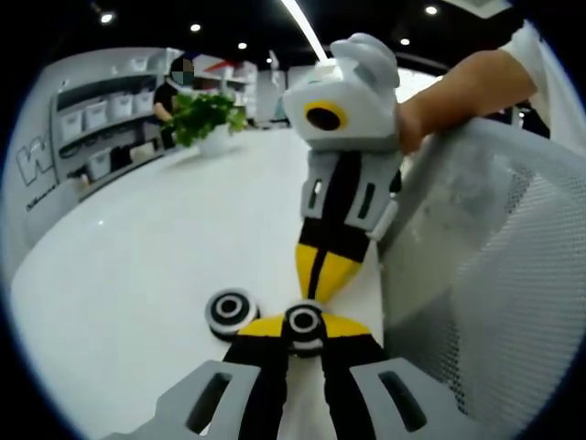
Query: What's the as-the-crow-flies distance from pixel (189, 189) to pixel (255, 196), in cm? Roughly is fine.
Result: 19
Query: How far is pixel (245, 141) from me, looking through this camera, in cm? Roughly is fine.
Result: 104
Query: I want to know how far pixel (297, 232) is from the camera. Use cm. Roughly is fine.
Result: 25
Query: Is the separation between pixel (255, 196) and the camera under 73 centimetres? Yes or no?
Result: Yes.
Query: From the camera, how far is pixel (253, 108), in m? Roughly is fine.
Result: 3.76
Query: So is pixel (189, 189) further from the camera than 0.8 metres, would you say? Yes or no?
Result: No.
